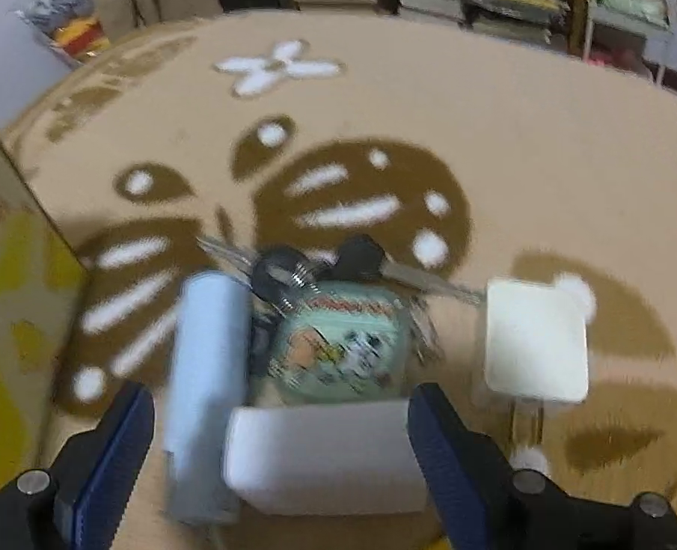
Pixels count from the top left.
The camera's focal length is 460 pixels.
Operator: What's the distance to the white square box located at x=537, y=346 from the camera position? (in meters)
Robot: 0.165 meters
Operator: Determine whether the pale blue remote located at x=206, y=387 is positioned at a distance of less than 0.07 meters from the camera. Reply YES or NO.
Robot: NO
Operator: I want to know how far the pale blue remote located at x=206, y=387 is from the white square box located at x=537, y=346. (in meters)
Robot: 0.128 meters
Operator: Which lies at a shorter distance from the camera: the white case located at x=328, y=459 or the point at x=671, y=171?
Robot: the white case located at x=328, y=459
Operator: Who's closer to the camera, the patterned rug located at x=544, y=148 or the point at x=433, y=339?
Robot: the point at x=433, y=339
